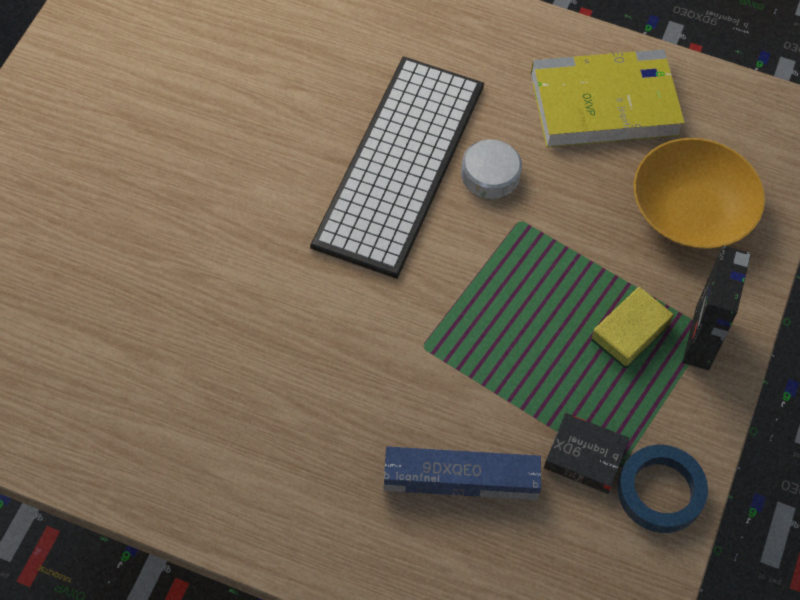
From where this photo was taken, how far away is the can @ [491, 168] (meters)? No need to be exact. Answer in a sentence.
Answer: The depth at the can @ [491, 168] is 2.1 metres.
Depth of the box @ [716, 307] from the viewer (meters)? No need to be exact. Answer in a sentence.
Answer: Along the camera's viewing axis, the box @ [716, 307] is 1.8 metres out.
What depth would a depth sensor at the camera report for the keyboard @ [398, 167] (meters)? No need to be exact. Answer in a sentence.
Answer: From the viewpoint of this photo, the keyboard @ [398, 167] is 2.1 metres away.
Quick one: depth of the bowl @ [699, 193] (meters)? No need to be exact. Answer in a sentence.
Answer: The bowl @ [699, 193] has a depth from the camera of 2.1 metres.
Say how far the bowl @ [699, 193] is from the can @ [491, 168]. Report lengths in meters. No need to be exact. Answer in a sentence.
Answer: distance from the bowl @ [699, 193] to the can @ [491, 168] is roughly 0.3 metres
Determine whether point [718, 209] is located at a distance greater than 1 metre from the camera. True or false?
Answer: true
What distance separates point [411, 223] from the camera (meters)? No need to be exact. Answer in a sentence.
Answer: The range from the camera to point [411, 223] is 2.0 metres.
